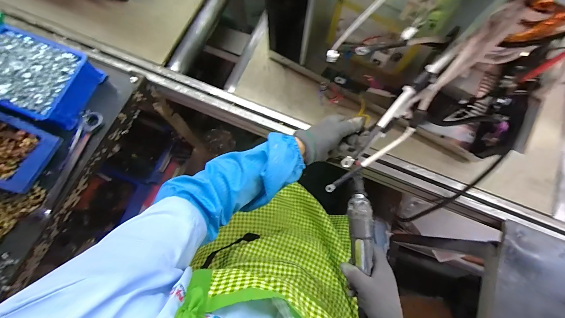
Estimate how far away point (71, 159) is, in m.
0.477
